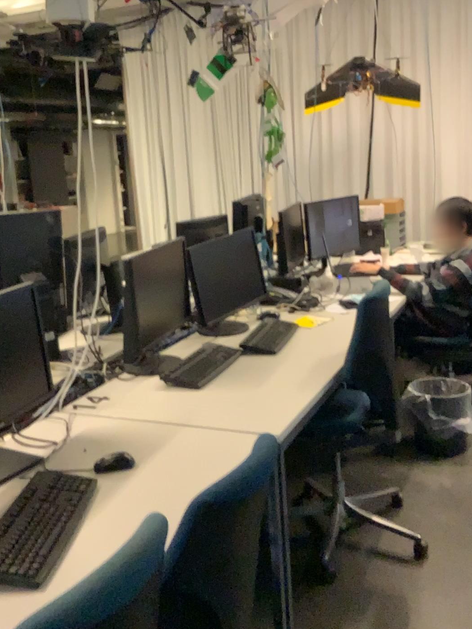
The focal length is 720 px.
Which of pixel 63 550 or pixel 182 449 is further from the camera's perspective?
pixel 182 449

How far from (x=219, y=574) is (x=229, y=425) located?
32.6 inches

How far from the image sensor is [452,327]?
3970mm

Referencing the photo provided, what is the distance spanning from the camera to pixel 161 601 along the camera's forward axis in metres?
1.52

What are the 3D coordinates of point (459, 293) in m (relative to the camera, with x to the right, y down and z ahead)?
(1.20, -0.11, 3.91)

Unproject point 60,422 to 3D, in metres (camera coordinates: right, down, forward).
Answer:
(-0.57, 0.35, 2.34)

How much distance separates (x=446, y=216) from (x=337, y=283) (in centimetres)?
71

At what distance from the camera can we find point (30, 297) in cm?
217

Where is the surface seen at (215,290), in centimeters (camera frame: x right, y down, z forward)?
(-9, -11, 329)

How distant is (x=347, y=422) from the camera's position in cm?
284

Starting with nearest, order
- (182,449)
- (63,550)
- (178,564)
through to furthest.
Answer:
(178,564) → (63,550) → (182,449)

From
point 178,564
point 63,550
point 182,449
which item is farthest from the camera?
point 182,449

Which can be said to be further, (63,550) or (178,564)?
(63,550)

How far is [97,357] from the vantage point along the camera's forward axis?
9.64 feet

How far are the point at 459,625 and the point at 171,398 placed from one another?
119cm

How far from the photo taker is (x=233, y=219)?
4.64 meters

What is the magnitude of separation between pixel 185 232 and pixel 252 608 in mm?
1736

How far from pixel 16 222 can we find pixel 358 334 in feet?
4.81

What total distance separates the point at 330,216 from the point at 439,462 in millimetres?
1759

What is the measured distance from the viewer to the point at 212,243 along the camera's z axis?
10.8 ft

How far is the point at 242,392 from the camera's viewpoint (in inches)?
101

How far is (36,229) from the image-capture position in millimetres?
2932
